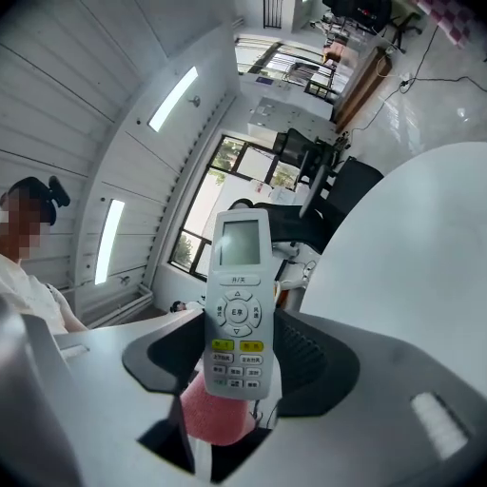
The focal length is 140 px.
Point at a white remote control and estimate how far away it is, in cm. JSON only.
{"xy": [239, 321], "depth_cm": 9.3}
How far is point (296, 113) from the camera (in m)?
2.34
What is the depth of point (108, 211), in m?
1.41
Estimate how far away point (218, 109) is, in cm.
292.2
